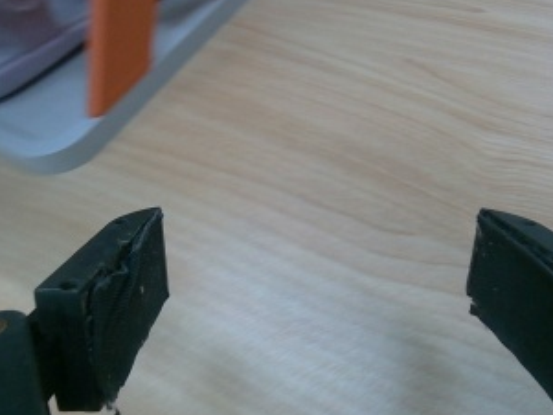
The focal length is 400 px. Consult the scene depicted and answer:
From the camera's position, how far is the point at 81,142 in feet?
0.559

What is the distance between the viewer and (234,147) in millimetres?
174

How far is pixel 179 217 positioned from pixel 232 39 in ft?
0.377

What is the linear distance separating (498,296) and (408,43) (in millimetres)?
163

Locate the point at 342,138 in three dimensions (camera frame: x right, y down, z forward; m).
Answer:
(0.029, -0.030, 0.173)

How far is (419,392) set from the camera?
11.7 centimetres

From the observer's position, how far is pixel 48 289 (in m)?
0.061

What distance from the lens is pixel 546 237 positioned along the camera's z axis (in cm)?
7.6

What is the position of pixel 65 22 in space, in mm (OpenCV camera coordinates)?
(-104, -91, 196)

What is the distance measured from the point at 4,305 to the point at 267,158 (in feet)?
0.365

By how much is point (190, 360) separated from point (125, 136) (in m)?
0.107

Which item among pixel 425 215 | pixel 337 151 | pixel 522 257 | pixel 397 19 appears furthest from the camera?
pixel 397 19

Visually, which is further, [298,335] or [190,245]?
[190,245]

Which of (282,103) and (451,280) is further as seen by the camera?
(282,103)

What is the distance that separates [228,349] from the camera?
0.128 m

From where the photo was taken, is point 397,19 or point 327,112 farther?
point 397,19

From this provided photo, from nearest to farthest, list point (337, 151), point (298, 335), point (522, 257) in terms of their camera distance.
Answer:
point (522, 257) < point (298, 335) < point (337, 151)

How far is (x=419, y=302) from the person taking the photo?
5.16 inches

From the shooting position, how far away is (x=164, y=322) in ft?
0.440

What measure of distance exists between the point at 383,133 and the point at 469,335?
0.088 m

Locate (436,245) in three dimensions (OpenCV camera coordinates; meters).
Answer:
(0.057, 0.013, 0.142)

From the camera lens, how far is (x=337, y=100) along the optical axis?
18.6 centimetres

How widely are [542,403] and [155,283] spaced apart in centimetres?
11.2
